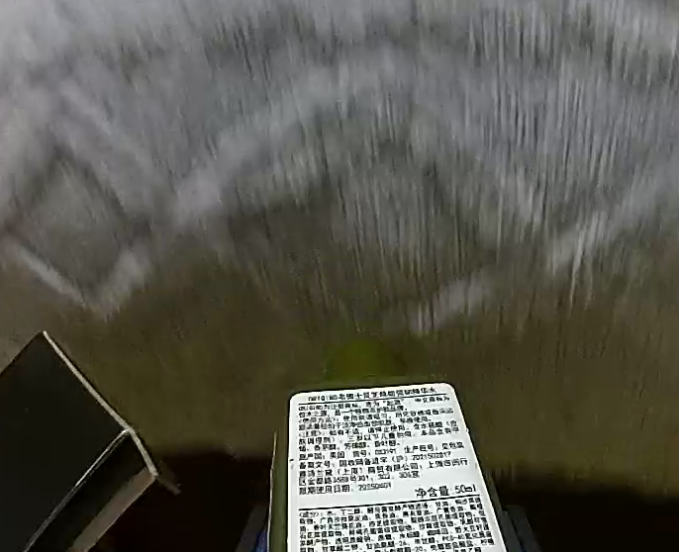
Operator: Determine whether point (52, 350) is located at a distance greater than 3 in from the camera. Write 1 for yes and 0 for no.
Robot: 1
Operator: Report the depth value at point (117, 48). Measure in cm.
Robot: 15.8
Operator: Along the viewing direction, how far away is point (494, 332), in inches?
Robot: 6.0
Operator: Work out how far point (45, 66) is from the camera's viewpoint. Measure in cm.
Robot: 16.9
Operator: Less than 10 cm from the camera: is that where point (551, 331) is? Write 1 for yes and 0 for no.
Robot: 0
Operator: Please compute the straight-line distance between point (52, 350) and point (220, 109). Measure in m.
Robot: 0.080
